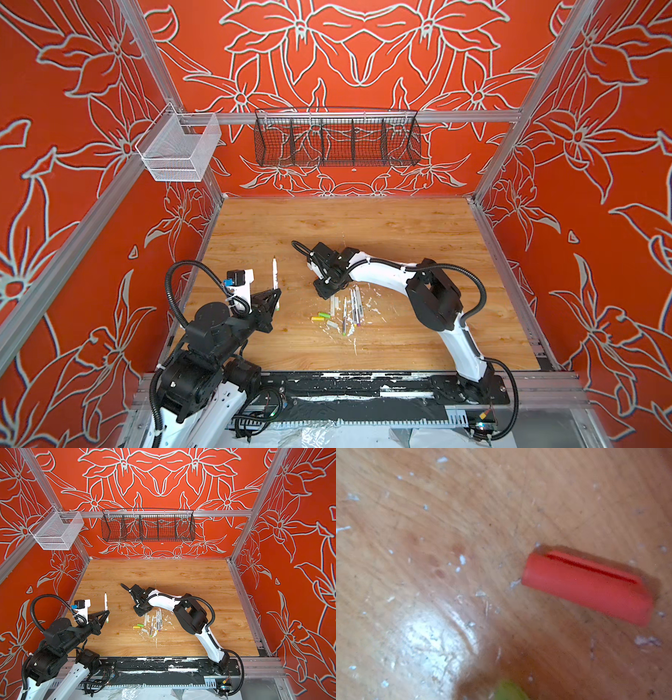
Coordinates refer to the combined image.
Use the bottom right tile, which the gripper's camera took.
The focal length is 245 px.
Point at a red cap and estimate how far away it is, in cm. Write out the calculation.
Position in the image: (589, 587)
Edges: (525, 564), (653, 605)
Apparent size = √((653 − 525)² + (605 − 564)²) = 134 px
Physical size ≈ 4.2 cm
Depth = focal length × physical size / apparent size = 245 × 4.2 / 134 = 7.7 cm
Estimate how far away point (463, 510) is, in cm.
9.2
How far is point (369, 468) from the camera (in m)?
0.095
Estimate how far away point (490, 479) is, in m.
0.089
